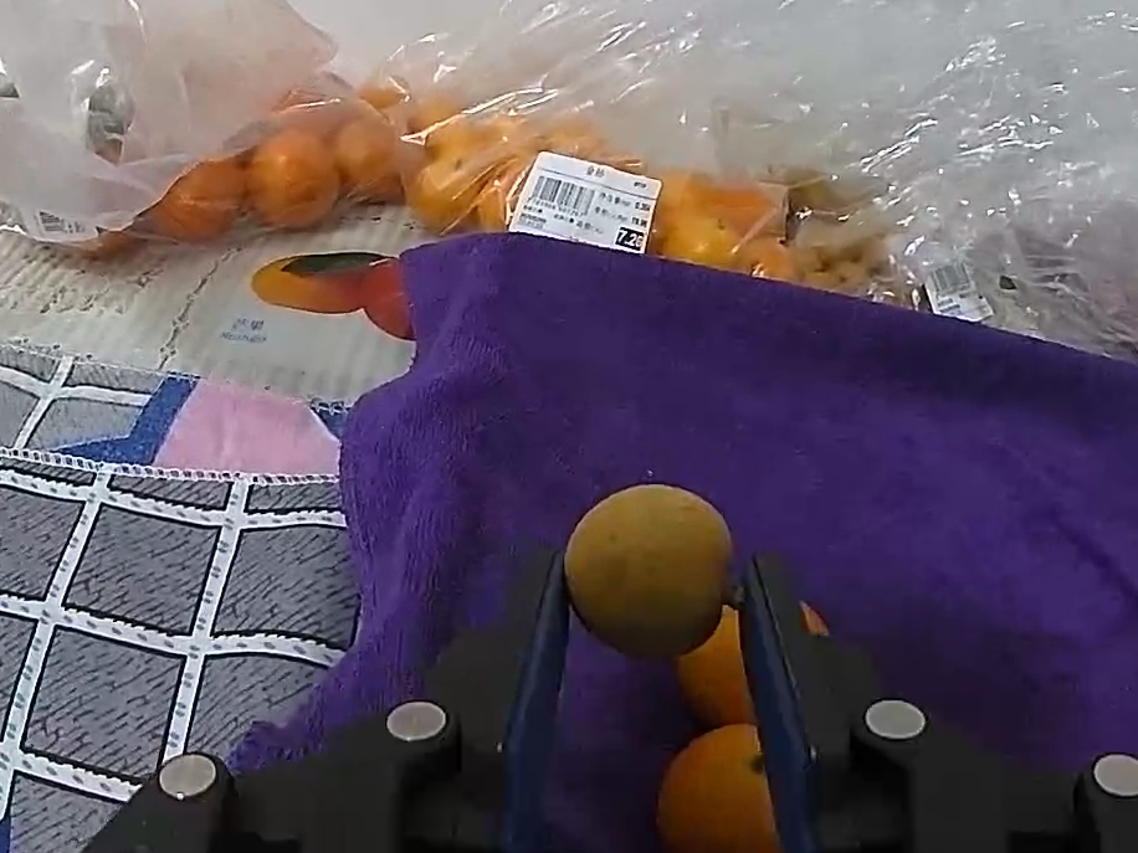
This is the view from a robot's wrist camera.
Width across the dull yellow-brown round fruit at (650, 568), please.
2.4 cm
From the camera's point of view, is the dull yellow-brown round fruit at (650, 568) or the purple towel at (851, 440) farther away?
the purple towel
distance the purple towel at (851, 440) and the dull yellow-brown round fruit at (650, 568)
16.4 cm
